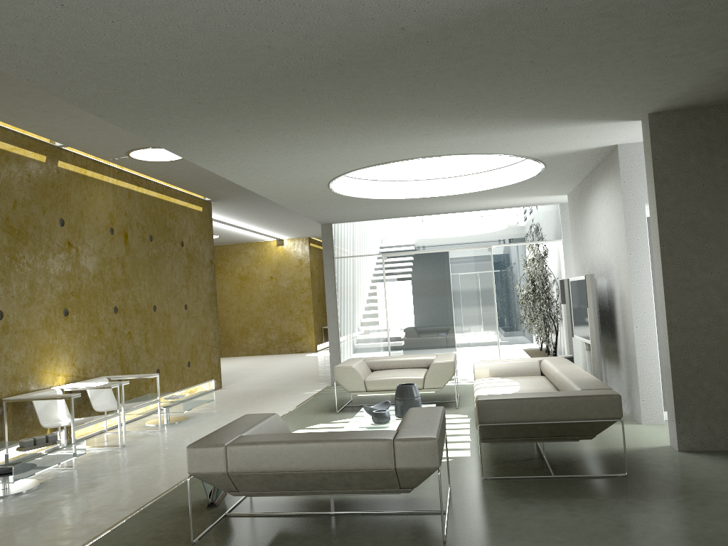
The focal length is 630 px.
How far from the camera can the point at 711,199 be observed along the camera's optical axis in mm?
4990

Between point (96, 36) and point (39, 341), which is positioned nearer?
point (96, 36)

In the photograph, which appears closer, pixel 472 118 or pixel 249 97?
pixel 249 97

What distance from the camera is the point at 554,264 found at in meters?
11.1

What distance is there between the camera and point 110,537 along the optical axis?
12.8ft

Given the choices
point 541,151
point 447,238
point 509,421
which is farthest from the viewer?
point 447,238

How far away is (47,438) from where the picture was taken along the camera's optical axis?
539cm

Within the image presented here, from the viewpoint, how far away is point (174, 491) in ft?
15.7

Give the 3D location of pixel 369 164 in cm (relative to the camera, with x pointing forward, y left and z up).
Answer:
(627, -5, 108)

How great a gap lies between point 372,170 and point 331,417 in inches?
121

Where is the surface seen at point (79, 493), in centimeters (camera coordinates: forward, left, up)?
(492, 222, -172)

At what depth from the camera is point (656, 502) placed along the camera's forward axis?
3857 mm

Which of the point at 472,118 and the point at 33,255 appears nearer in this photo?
the point at 472,118

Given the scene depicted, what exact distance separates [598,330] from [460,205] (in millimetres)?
3655

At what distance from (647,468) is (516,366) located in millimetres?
2459

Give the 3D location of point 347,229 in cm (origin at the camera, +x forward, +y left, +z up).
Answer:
(1059, 28, 73)

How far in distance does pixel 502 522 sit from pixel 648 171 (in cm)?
313

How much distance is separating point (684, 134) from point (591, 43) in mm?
1981

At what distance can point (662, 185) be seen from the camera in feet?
16.6

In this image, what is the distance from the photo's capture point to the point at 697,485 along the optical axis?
4109 mm

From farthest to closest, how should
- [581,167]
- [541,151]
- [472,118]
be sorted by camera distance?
[581,167] > [541,151] > [472,118]

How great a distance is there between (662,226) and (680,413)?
149cm

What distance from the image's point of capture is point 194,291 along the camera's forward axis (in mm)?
10278
